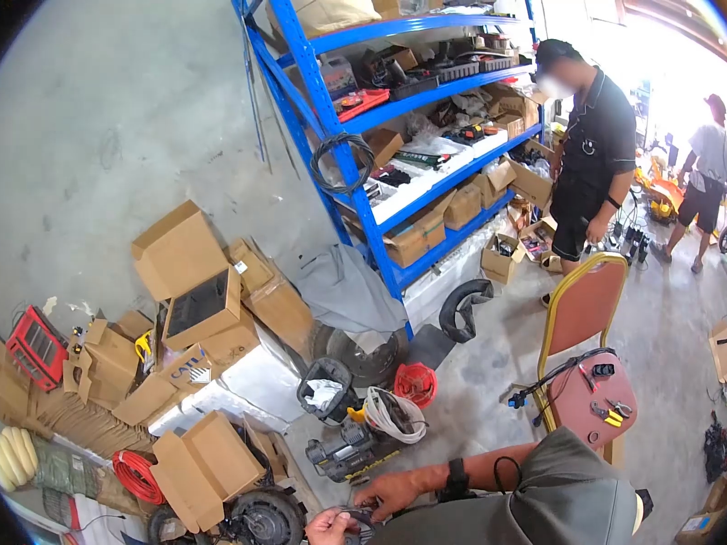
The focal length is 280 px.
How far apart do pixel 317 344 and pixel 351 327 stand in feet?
0.711

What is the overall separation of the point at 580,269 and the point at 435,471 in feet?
2.344

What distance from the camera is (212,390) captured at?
1014 millimetres

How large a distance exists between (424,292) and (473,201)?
58.6 centimetres

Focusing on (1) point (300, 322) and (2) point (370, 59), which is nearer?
(2) point (370, 59)

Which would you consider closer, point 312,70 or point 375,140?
point 312,70

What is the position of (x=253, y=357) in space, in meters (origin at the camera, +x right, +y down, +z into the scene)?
(-0.482, 0.371, 1.115)

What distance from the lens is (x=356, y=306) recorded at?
4.322 feet

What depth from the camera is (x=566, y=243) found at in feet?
3.829

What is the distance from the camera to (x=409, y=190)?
108.6cm

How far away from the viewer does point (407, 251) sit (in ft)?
4.204

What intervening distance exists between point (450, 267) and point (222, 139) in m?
1.376

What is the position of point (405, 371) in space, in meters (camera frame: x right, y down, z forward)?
(0.226, 0.529, 1.417)

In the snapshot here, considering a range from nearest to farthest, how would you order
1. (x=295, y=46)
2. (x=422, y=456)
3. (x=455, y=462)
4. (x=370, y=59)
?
(x=455, y=462) → (x=295, y=46) → (x=370, y=59) → (x=422, y=456)

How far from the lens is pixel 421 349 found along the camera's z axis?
1.616 meters

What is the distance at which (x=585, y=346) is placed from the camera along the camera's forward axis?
1214 millimetres

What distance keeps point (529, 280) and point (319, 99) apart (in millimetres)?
1661

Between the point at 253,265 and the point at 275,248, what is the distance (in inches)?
6.89

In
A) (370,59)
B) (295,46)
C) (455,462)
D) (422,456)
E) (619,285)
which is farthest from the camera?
(422,456)

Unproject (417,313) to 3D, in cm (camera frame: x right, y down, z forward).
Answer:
(32.3, 24.7, 164.5)

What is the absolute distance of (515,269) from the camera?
5.632ft

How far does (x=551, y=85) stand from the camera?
3.538 feet

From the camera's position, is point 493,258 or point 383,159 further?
point 493,258
